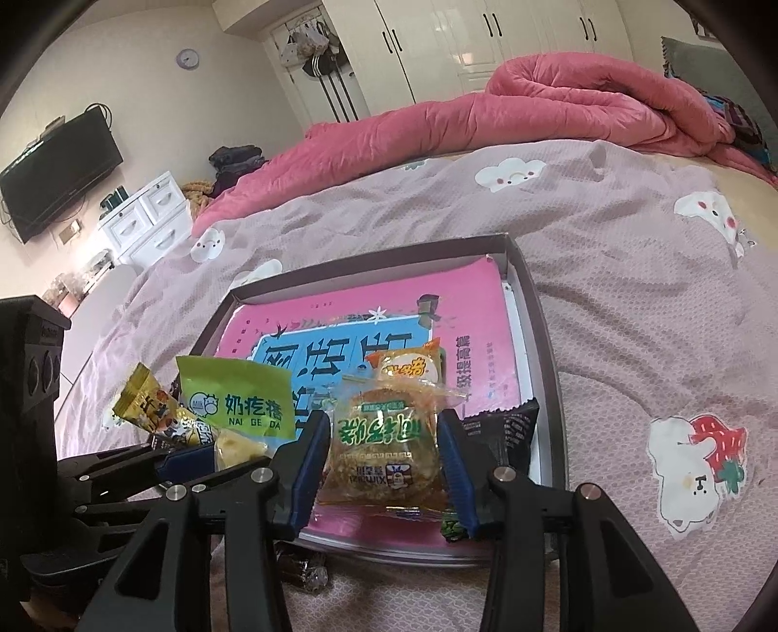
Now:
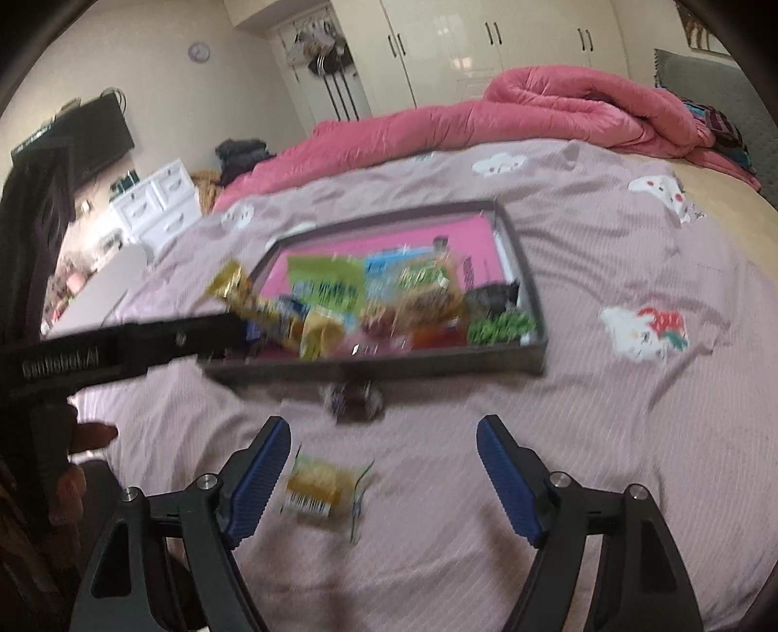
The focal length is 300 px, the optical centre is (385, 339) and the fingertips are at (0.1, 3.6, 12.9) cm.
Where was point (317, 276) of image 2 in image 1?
[222, 387]
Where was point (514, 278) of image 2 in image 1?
[531, 384]
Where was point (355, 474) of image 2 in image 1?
out of view
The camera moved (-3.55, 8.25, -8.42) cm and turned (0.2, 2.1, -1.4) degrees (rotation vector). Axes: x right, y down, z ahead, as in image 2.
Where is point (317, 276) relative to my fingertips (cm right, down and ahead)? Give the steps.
Same point in image 1: (222, 387)
Lens distortion: large, but it mostly cancels out here
With the camera's turn undone = (222, 387) rotated by (-0.2, -2.1, 1.4) degrees = (206, 385)
Parallax in x = 206 − 317 = -111 px
Pixels from centre = 206 − 385 = -179 px
Depth = (focal length × move right − pixels from centre × move ahead) / parallax = (300 × (-3.55) − (-179) × (-8.42)) / (-111) = (-1065 − 1507.18) / (-111) = -2572.18 / (-111) = 23.2 cm
Right of the camera ≈ -5.5 cm
Down from the camera ≈ -5.1 cm
From the fingertips = (right, down, depth) − fingertips = (-5.5, -5.1, 23.2) − (0.1, 3.6, 12.9) = (-5.6, -8.7, 10.3) cm
Between the fingers? no
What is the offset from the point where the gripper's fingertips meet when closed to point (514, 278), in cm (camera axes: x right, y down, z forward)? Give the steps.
Same point in image 1: (531, 384)
Lens distortion: too large to triangulate
Estimated depth ≈ 24.7 cm
Right of the camera ≈ 11.5 cm
Down from the camera ≈ -5.5 cm
From the fingertips = (right, down, depth) − fingertips = (11.5, -5.5, 24.7) − (0.1, 3.6, 12.9) = (11.4, -9.1, 11.8) cm
Between the fingers? no
